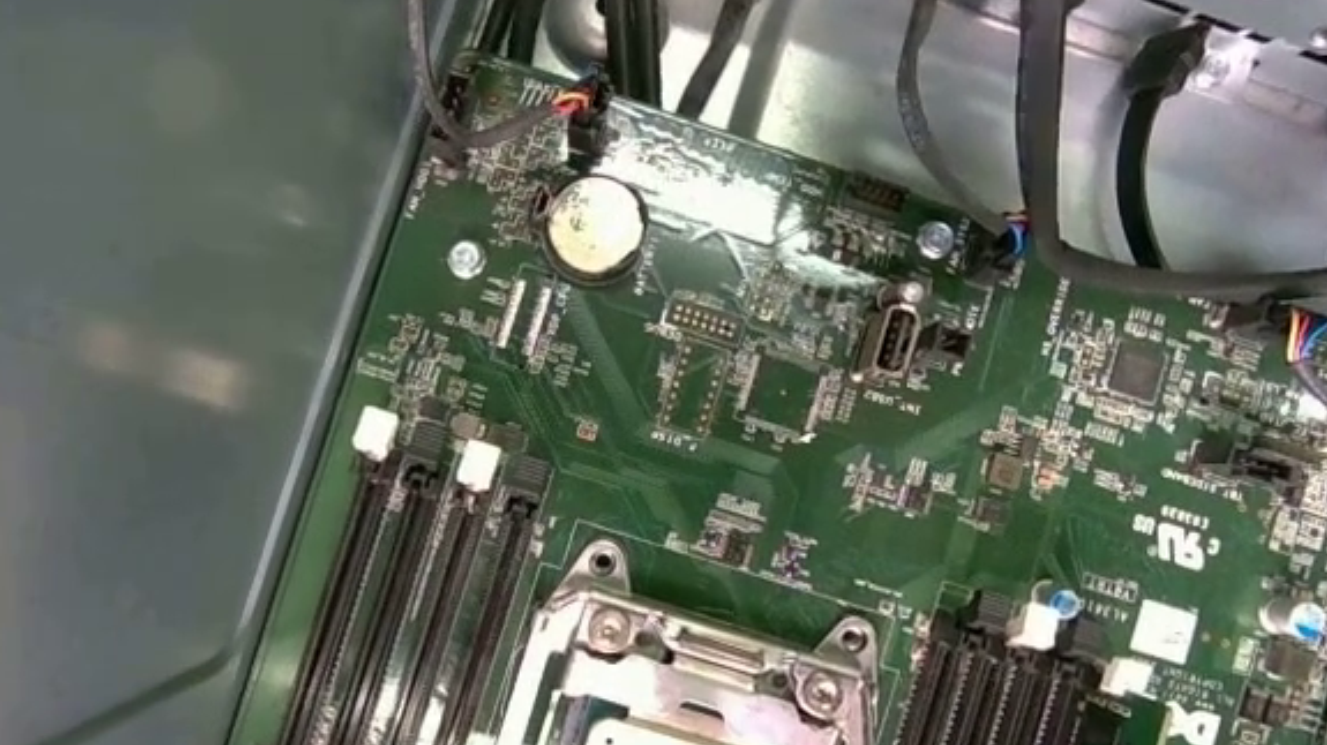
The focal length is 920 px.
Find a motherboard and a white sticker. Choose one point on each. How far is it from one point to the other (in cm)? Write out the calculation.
Motherboard: pixel (739, 483), depth ~ 19.5 cm
White sticker: pixel (1166, 628), depth ~ 19.9 cm
Offset across the image ~ 10.0 cm
Depth offset = 19.9 - 19.5 = 0.4 cm
Total distance = sqrt(offset across the image**2 + depth offset**2) = sqrt(10.0**2 + 0.4**2) = 10.0 cm
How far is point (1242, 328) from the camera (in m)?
0.198
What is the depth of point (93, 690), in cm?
12.7
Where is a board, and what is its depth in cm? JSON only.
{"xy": [785, 487], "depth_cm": 19.5}
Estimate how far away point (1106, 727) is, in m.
0.179
